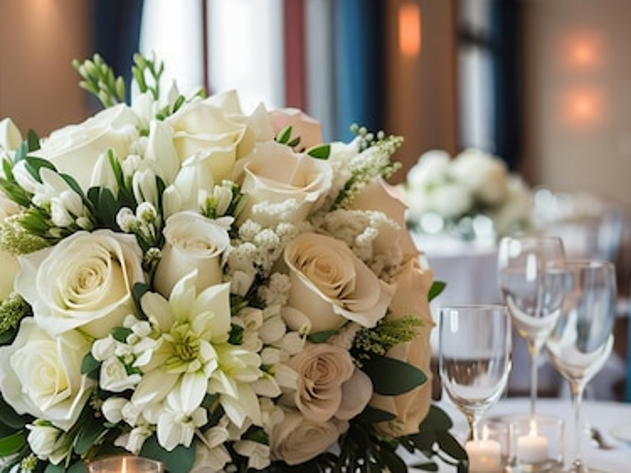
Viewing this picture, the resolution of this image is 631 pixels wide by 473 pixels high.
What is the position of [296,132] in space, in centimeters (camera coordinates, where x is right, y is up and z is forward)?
(-2, 11, 137)

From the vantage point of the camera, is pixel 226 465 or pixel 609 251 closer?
pixel 226 465

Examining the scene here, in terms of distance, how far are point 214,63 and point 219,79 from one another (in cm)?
10

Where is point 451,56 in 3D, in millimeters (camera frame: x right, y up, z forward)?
(1077, 1426, 10043)

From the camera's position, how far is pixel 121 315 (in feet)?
3.79

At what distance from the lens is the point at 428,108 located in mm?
9498

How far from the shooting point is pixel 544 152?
49.4 ft

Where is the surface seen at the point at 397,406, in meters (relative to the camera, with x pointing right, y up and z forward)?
(0.08, -0.17, 1.26)

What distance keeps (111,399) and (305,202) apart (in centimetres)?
26

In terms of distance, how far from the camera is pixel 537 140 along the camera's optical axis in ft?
49.6

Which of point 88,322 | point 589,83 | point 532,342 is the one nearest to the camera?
point 88,322

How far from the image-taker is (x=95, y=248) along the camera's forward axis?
116 centimetres

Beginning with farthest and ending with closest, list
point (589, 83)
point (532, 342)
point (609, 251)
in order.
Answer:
point (589, 83) > point (609, 251) > point (532, 342)

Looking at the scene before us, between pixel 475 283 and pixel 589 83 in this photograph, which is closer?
pixel 475 283

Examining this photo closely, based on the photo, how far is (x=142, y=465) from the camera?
1.14 meters

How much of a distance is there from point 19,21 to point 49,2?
0.23m

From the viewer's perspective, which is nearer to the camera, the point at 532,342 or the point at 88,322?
the point at 88,322

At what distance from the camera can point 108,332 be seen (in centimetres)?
116

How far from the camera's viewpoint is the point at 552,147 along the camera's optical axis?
1497 cm

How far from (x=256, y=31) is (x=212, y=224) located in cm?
729

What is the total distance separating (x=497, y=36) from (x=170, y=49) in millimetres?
8055

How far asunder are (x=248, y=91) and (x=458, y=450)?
22.7ft

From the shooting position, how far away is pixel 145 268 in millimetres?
1183
